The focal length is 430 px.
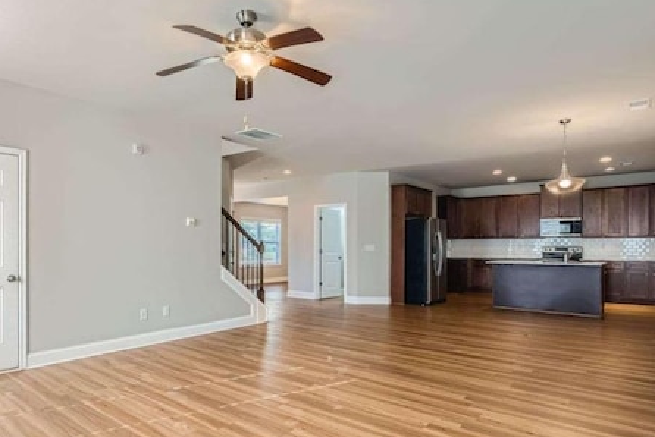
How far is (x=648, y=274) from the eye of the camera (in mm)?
9361

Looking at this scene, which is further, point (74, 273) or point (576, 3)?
point (74, 273)

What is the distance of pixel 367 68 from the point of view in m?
3.93

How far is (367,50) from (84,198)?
3.23 meters

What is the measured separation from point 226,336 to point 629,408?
161 inches

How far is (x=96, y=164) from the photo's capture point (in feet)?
14.8

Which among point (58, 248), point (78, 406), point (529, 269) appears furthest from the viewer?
point (529, 269)

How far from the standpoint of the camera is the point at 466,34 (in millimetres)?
3392

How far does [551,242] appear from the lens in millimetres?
10614

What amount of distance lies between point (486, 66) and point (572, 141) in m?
3.62

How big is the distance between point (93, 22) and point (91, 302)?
286cm

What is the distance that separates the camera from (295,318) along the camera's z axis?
692 centimetres

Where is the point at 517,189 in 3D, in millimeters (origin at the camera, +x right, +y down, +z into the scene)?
(4611, -657, 11335)

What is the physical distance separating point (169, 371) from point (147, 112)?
294cm

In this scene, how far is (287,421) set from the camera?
2.86 m

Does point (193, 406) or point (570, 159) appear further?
point (570, 159)

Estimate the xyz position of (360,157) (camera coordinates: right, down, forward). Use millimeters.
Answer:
(536, -1042, 7764)

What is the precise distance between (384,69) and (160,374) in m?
3.43

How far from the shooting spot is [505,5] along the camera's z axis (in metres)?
3.02

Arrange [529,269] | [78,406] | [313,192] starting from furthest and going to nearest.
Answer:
[313,192]
[529,269]
[78,406]

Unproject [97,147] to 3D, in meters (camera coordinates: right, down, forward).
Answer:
(-2.53, -0.78, 4.55)

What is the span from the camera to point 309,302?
8876 mm

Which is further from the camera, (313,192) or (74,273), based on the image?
(313,192)
